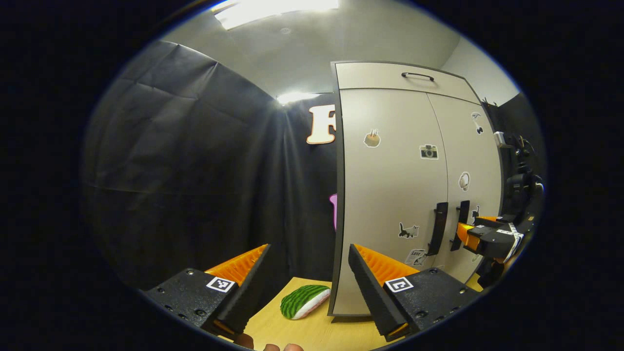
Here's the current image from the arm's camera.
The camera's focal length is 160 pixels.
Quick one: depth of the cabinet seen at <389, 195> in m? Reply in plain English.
Judging by eye, the cabinet seen at <389, 195> is 0.300 metres from the camera.
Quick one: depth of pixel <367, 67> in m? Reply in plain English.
Judging by eye, pixel <367, 67> is 0.335 metres from the camera.
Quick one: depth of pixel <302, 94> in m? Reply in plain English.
Judging by eye, pixel <302, 94> is 1.038 metres from the camera.
